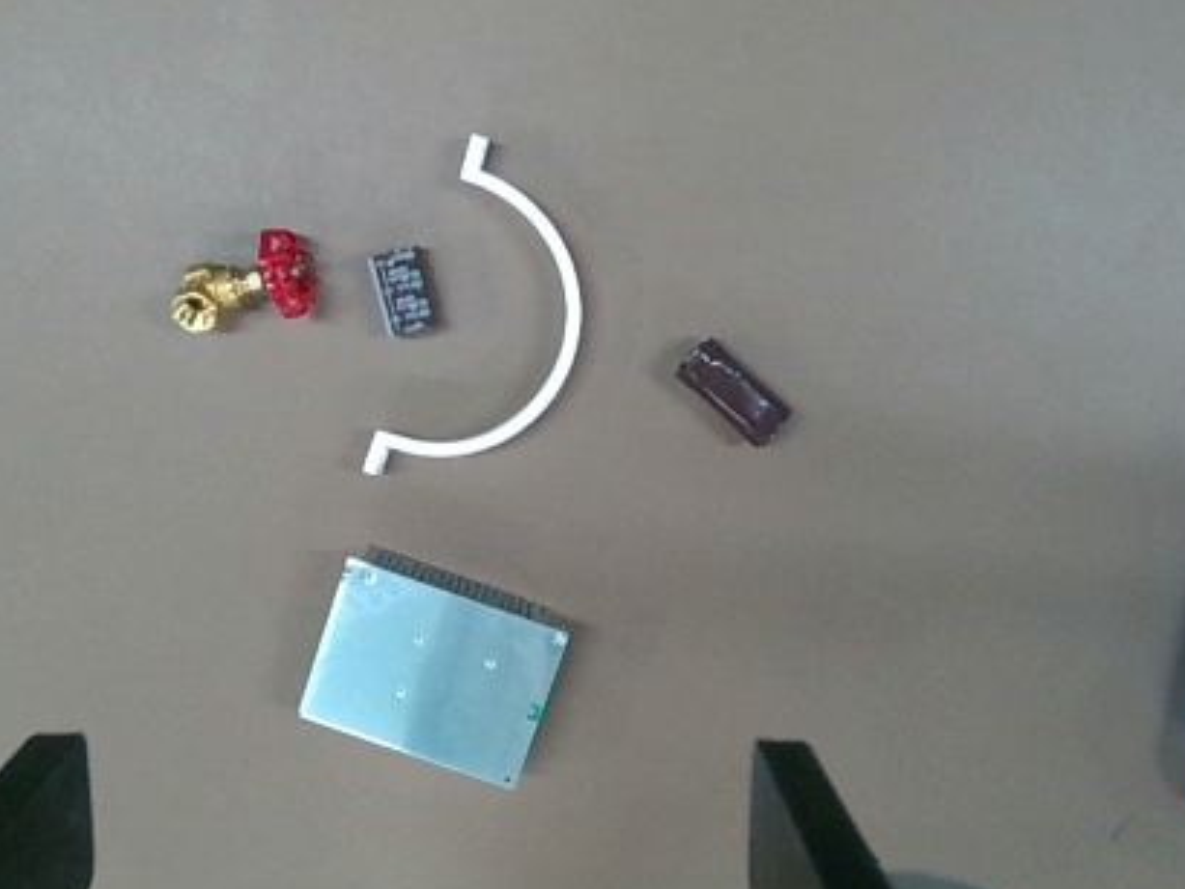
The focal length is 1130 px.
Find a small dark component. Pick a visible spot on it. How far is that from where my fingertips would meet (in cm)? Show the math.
Where the fingertips would meet: at (419, 801), depth ~ 16.4 cm
Small dark component: at (708, 372), depth ~ 61.8 cm
Ahead = object depth - fingertip depth = 61.8 - 16.4 = 45.4 cm
Right of the fingertips ~ 13.0 cm
Down from the fingertips ~ -6.5 cm
Distance = sqrt(ahead**2 + right**2 + down**2) = sqrt(45.4**2 + 13.0**2 + (-6.5)**2) = 47.7 cm
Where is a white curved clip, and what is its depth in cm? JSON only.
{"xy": [476, 175], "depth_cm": 61.8}
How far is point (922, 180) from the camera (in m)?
0.620
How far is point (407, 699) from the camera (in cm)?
63.0
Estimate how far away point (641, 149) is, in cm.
62.7
